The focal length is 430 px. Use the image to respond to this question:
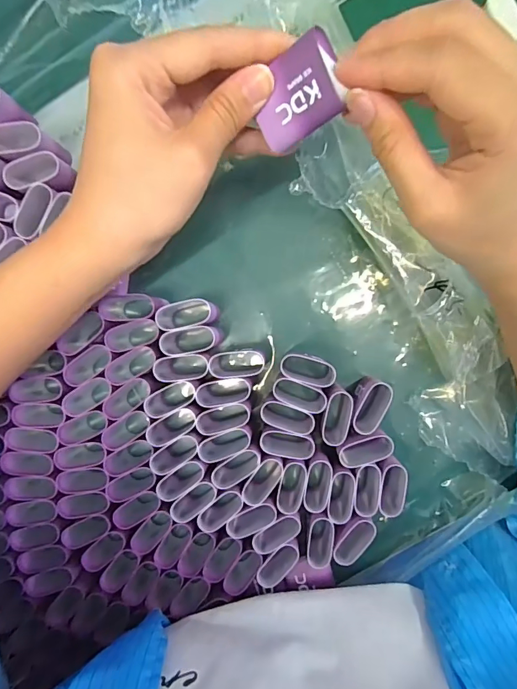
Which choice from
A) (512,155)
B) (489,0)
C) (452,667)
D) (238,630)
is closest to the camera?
(512,155)

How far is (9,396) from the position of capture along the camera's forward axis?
0.919 ft

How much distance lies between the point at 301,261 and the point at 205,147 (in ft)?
0.415

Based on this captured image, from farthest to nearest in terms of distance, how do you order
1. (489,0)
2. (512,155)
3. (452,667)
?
(489,0) → (452,667) → (512,155)

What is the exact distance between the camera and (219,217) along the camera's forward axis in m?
0.306

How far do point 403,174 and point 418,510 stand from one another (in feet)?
0.746

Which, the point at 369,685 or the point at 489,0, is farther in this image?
the point at 489,0

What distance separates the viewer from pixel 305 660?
0.731 ft

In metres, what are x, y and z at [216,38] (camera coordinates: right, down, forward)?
(-0.017, -0.131, 0.199)

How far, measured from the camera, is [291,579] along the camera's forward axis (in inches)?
11.72

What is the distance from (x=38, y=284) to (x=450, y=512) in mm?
297

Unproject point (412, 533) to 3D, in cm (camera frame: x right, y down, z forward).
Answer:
(11.1, 13.6, 29.8)

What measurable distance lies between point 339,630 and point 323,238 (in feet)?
0.812

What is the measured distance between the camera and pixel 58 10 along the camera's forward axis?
250 mm

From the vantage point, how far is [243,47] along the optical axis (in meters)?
0.204

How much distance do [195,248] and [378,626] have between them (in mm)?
265

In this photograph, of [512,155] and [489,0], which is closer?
[512,155]

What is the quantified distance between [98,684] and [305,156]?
0.297m

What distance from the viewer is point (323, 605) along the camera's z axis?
255 mm

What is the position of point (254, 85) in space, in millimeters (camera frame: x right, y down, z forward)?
(-1, -117, 208)

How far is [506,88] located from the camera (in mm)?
167

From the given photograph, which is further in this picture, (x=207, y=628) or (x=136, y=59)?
(x=207, y=628)

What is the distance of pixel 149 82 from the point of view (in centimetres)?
19.2
